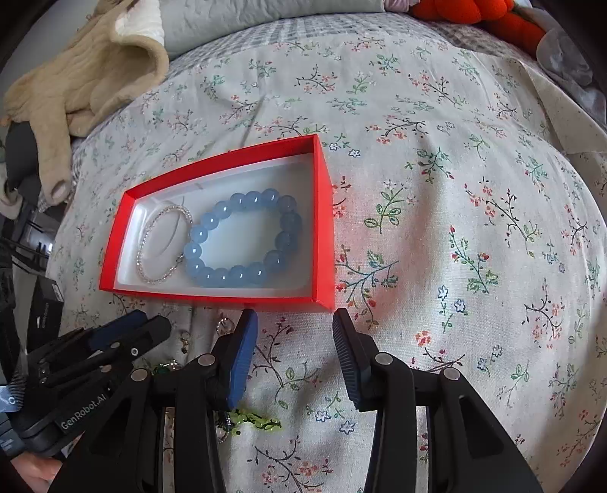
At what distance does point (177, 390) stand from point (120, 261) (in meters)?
0.158

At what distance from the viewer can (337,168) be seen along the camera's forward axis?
0.182 metres

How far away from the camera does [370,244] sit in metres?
0.158

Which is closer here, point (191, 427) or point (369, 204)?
point (191, 427)

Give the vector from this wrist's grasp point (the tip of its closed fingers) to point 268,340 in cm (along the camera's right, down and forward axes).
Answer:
(-2.0, 2.1, 2.2)

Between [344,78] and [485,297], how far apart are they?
0.301 metres

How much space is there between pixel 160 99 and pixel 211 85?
12.4 centimetres

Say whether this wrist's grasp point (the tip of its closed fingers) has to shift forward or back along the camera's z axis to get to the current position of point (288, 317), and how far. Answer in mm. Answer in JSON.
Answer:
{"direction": "forward", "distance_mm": 26}

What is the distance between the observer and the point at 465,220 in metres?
0.141

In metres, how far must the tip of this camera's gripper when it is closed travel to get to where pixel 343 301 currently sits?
0.036

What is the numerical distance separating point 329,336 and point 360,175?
0.408ft

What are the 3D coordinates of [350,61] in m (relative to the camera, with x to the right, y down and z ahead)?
(0.074, -0.270, 0.232)

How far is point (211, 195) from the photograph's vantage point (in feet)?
0.502

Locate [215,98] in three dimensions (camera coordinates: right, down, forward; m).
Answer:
(-0.120, -0.233, 0.271)

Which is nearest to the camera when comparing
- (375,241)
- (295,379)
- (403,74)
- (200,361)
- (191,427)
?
(191,427)

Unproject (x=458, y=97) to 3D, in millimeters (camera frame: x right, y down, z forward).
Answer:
(220, -217, 203)

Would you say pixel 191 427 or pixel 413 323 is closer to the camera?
pixel 191 427

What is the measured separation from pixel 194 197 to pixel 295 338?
125mm

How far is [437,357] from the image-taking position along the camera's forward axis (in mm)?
121

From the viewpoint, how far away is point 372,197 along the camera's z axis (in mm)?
168

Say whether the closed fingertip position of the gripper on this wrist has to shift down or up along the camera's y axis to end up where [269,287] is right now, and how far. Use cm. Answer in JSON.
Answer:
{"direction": "up", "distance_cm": 2.1}

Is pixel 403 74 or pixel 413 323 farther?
pixel 403 74

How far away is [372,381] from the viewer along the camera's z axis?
0.071 metres

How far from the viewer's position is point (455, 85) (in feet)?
0.652

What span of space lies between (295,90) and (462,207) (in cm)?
24.5

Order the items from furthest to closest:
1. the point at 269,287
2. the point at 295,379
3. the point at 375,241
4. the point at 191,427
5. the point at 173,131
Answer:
1. the point at 173,131
2. the point at 375,241
3. the point at 295,379
4. the point at 269,287
5. the point at 191,427

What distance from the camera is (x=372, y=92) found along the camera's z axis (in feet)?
0.758
